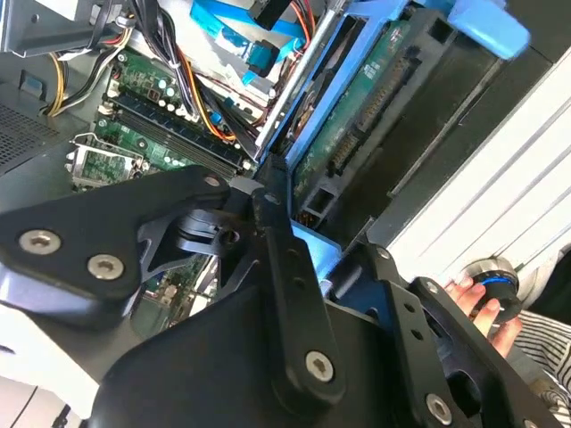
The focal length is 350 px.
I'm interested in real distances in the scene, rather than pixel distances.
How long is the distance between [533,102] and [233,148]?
0.978 ft

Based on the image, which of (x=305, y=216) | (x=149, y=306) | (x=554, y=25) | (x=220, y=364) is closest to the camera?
(x=220, y=364)

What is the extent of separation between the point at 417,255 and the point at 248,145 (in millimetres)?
272

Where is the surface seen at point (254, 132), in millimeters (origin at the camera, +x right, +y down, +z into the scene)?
(-25, -66, 298)

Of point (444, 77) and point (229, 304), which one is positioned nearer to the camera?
point (229, 304)

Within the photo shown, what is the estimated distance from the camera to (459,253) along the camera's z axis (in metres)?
0.439

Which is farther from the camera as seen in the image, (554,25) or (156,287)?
(156,287)

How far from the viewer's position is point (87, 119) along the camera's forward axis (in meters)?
0.370

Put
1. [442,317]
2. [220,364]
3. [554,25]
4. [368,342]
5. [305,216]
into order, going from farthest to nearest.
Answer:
1. [554,25]
2. [305,216]
3. [442,317]
4. [368,342]
5. [220,364]

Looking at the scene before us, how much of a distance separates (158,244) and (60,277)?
32 millimetres

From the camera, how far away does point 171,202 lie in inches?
3.73

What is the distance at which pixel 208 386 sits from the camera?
0.060m

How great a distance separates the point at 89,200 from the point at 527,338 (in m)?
0.830

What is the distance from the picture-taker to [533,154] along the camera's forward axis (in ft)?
1.205

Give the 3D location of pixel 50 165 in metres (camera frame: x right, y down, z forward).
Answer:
(-0.221, -0.043, 0.331)

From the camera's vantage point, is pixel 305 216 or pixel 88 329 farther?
pixel 305 216

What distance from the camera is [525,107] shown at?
1.130 feet

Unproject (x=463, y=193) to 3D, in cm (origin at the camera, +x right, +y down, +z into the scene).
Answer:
(20.2, -2.0, 39.7)

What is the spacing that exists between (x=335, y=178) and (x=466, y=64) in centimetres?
5.3

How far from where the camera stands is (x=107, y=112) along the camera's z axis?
1.105 ft

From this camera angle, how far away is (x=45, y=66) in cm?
34.4

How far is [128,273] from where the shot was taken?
7.0 centimetres

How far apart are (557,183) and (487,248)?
10.3cm
